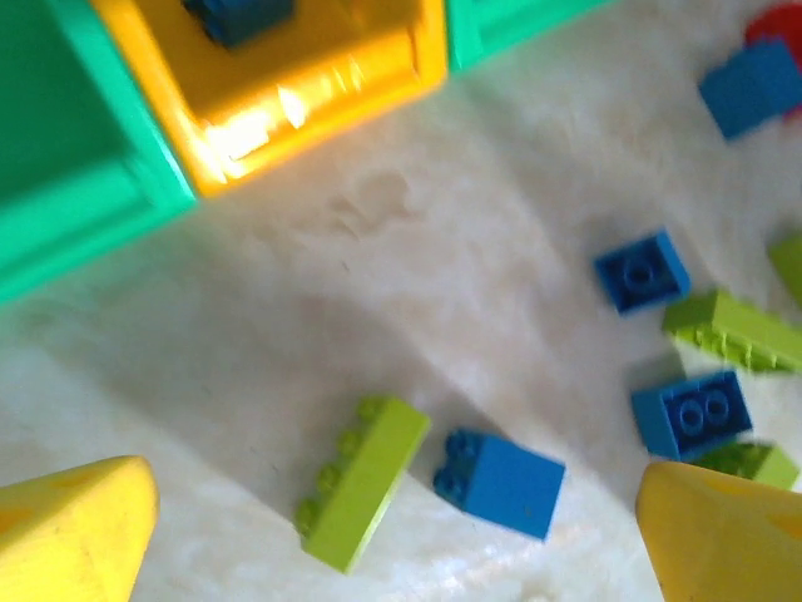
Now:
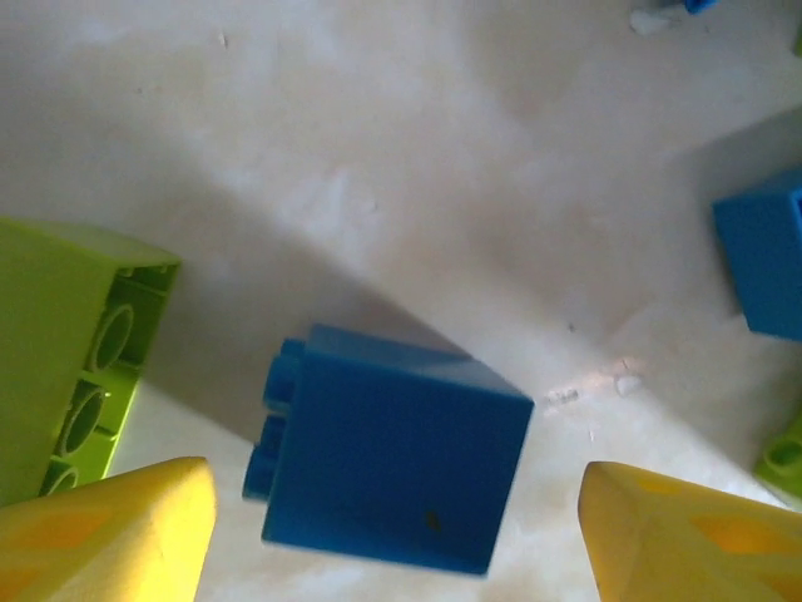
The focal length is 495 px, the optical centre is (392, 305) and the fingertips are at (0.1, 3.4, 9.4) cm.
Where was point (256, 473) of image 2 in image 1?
[445, 482]
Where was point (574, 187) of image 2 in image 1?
[571, 379]
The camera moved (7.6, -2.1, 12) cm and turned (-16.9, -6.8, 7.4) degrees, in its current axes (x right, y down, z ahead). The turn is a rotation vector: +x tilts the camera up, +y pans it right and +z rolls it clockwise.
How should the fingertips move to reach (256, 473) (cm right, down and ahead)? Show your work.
Match in image 1: (445, 482)
Lens distortion: small
Without the rotation = (445, 482) rotated by (16.9, 6.8, -7.4) degrees = (514, 320)
Disparity in x = 514 − 256 = 258 px
Pixels from centre = 514 − 392 = 122 px
Depth = (focal length × move right − pixels from centre × move ahead) ÷ disparity = (495 × 7.6 − 122 × 12) ÷ 258 = (3762 − 1464) ÷ 258 = 2298 ÷ 258 = 8.9 cm
Right of the camera = (x − centre x) × depth ÷ focal length = (256 − 392) × 8.9 ÷ 495 = -2.4 cm
Down from the camera = (y − centre y) × depth ÷ focal length = (473 − 305) × 8.9 ÷ 495 = 3.0 cm
Offset = (right, down, depth) − fingertips = (-2.4, 3.0, 8.9) − (0.1, 3.4, 9.4) = (-2.5, -0.4, -0.5) cm
Between the fingers? maybe
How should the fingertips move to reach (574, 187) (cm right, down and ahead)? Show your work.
Match in image 1: (571, 379)
Lens distortion: small
Without the rotation = (571, 379) rotated by (16.9, 6.8, -7.4) degrees = (641, 203)
Disparity in x = 641 − 574 = 67 px
Pixels from centre = 641 − 392 = 249 px
Depth = (focal length × move right − pixels from centre × move ahead) ÷ disparity = (495 × 7.6 − 249 × 12) ÷ 67 = (3762 − 2988) ÷ 67 = 774 ÷ 67 = 11.6 cm
Right of the camera = (x − centre x) × depth ÷ focal length = (574 − 392) × 11.6 ÷ 495 = 4.3 cm
Down from the camera = (y − centre y) × depth ÷ focal length = (187 − 305) × 11.6 ÷ 495 = -2.8 cm
Offset = (right, down, depth) − fingertips = (4.3, -2.8, 11.6) − (0.1, 3.4, 9.4) = (4.2, -6.2, 2.2) cm
Between the fingers? no
